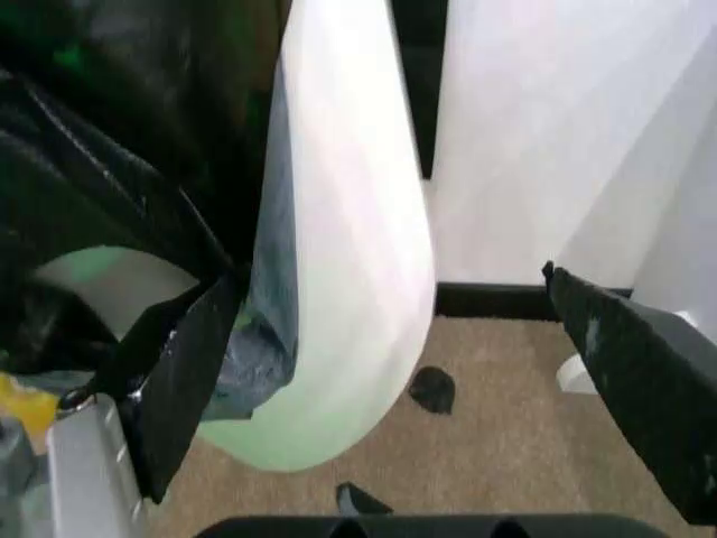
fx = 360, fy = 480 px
Q1. Tell me the distance from the viewpoint to point (347, 485).
a) 157 millimeters b) 94 millimeters c) 435 millimeters d) 261 millimeters
A1. c

Q2. Tell me the distance from the viewpoint to point (610, 353).
a) 48 millimeters b) 94 millimeters c) 25 millimeters
A2. b

Q3. Tell me the distance from the viewpoint to point (613, 387).
a) 93 millimeters b) 152 millimeters c) 248 millimeters d) 403 millimeters
A3. a

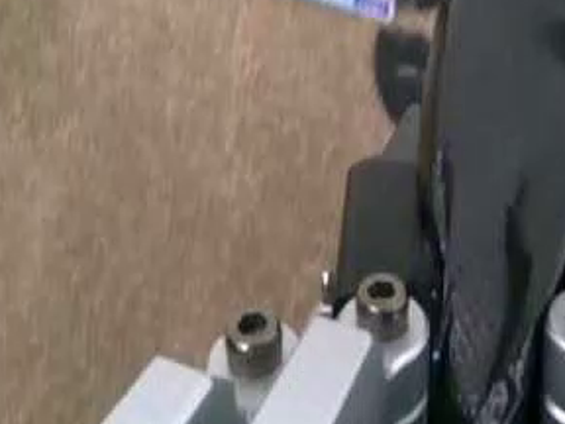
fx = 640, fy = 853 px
Q4. Tell me the distance from the viewpoint to point (295, 285).
a) 393 millimeters b) 2683 millimeters c) 746 millimeters d) 1415 millimeters
A4. a

Q5. Tell me the distance from the viewpoint to point (134, 77).
a) 403 millimeters b) 767 millimeters c) 1461 millimeters d) 2782 millimeters
A5. a

Q6. Tell me the distance from the viewpoint to point (81, 207).
a) 376 millimeters b) 178 millimeters c) 85 millimeters
A6. a

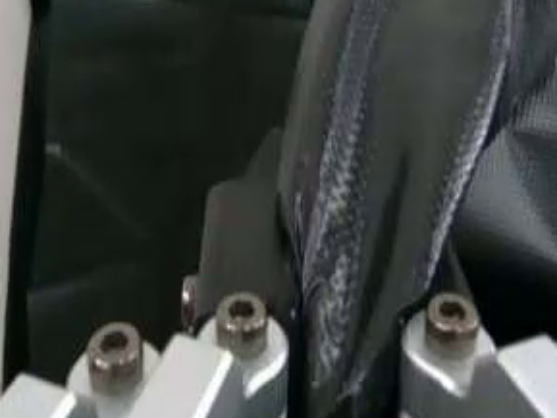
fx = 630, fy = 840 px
Q7. Tell me the distance from the viewpoint to point (257, 228).
a) 64 millimeters b) 38 millimeters c) 108 millimeters d) 182 millimeters
A7. c

Q8. Tell me the distance from the viewpoint to point (492, 399).
a) 37 millimeters b) 81 millimeters
A8. b

Q9. Tell me the distance from the viewpoint to point (236, 106).
a) 3630 millimeters b) 793 millimeters c) 1697 millimeters d) 371 millimeters
A9. d

